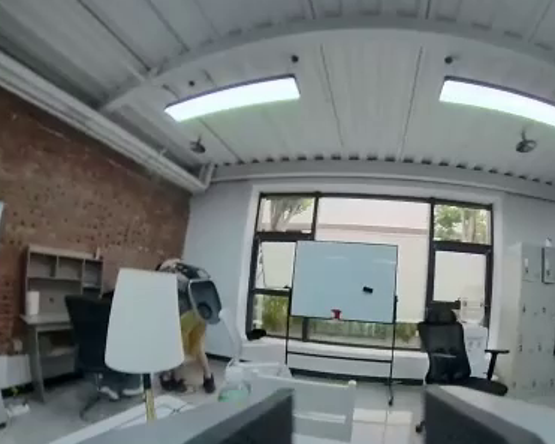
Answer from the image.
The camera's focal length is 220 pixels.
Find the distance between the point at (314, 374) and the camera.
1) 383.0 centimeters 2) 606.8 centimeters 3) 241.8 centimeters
3)
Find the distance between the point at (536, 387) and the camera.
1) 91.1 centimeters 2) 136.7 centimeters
1)
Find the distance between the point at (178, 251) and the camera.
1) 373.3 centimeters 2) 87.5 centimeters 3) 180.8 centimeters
1)
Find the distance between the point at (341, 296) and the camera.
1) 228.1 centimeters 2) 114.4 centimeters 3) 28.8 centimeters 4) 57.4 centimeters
1)
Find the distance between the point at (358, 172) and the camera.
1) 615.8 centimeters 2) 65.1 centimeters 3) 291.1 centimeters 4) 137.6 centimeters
3)
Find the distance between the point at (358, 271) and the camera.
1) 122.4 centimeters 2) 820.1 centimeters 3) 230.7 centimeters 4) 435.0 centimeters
3)
